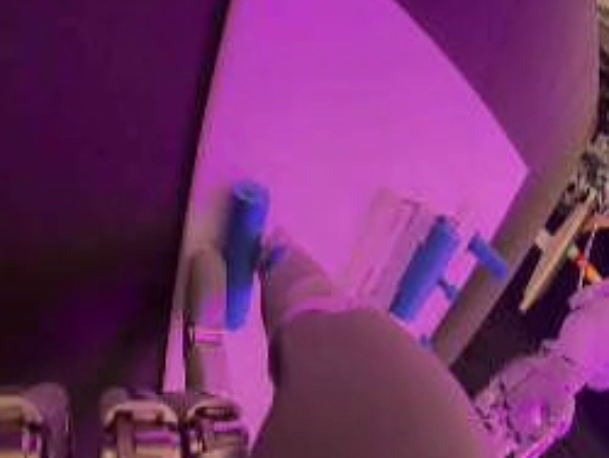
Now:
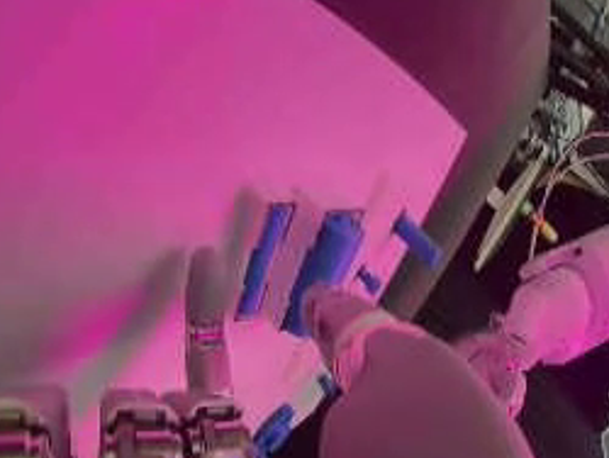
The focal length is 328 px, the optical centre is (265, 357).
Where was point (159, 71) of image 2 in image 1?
[357, 81]
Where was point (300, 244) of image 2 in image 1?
[413, 240]
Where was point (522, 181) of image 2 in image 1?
[569, 225]
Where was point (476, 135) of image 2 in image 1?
[534, 171]
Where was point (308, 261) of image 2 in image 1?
[417, 257]
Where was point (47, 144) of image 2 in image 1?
[287, 106]
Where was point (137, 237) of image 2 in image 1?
[315, 201]
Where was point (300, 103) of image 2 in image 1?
[426, 126]
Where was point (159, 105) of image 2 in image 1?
[352, 105]
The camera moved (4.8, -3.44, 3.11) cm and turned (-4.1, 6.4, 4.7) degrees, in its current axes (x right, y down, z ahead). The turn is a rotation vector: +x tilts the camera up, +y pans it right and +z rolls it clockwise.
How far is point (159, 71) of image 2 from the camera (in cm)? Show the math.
In image 1: (357, 81)
Lens distortion: too large to triangulate
Depth by eye: about 7.9 cm
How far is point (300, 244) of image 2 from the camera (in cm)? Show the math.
In image 1: (413, 240)
Lens distortion: too large to triangulate
Depth by eye: about 16.2 cm
